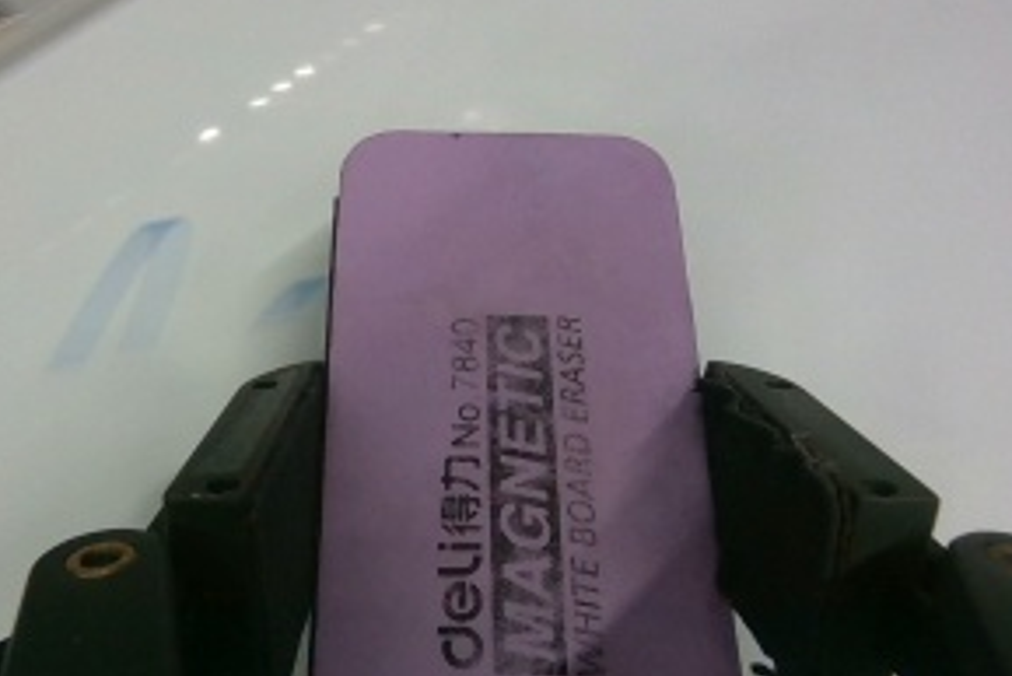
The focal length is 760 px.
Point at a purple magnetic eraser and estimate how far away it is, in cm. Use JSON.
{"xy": [527, 667], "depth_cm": 7.9}
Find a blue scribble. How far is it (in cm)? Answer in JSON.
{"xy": [148, 257], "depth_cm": 14.5}
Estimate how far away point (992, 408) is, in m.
0.13
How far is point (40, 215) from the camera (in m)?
0.15
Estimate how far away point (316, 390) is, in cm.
9.0
